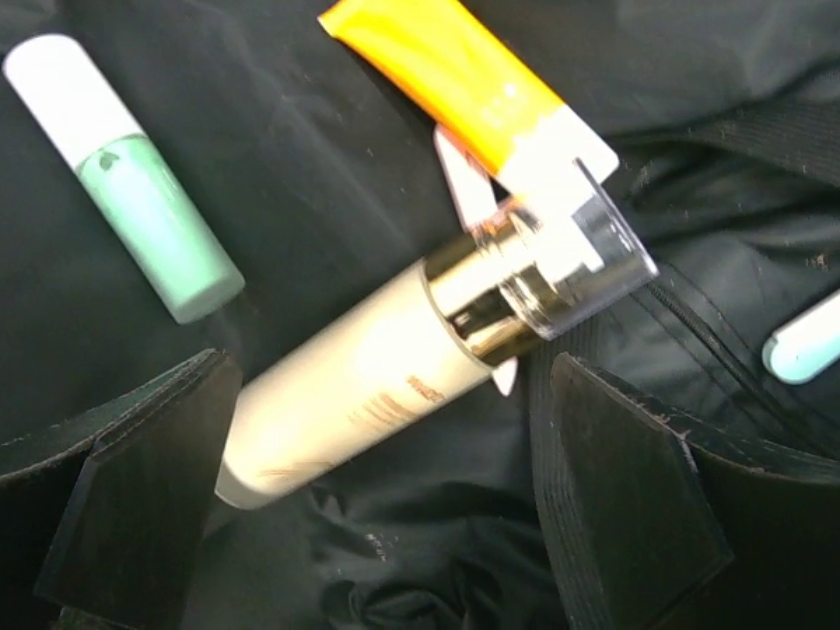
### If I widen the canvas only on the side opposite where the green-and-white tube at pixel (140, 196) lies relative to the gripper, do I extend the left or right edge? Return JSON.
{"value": "right"}

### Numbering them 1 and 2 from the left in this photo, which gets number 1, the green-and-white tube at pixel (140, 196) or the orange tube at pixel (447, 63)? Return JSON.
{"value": "the green-and-white tube"}

